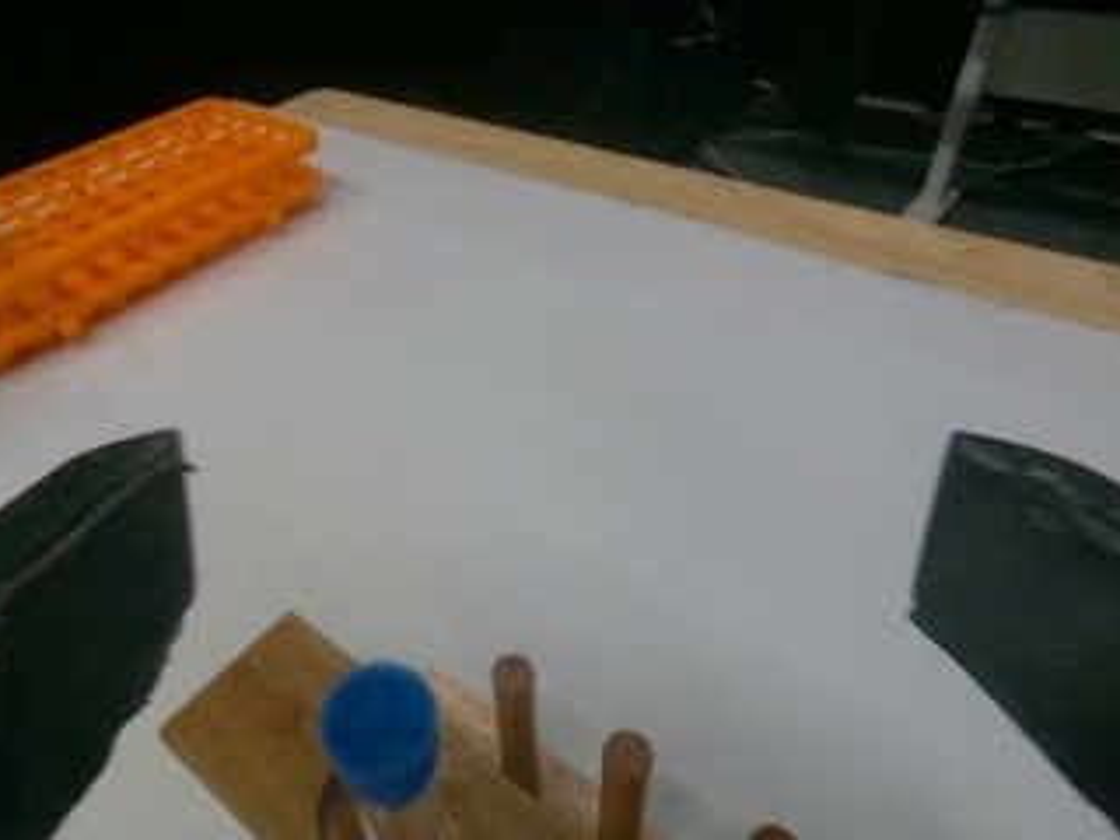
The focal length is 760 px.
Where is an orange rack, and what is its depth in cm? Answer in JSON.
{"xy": [82, 232], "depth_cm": 40.0}
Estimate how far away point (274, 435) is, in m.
0.34
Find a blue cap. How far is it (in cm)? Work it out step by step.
Location: (379, 715)
Edges: (323, 735), (435, 735)
Apparent span = 435 - 323 = 112 px
True span: about 1.5 cm
Distance = focal length * true span / apparent span = 760 * 1.5 / 112 = 10.2 cm
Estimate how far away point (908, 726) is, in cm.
21.8
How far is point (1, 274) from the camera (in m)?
0.37
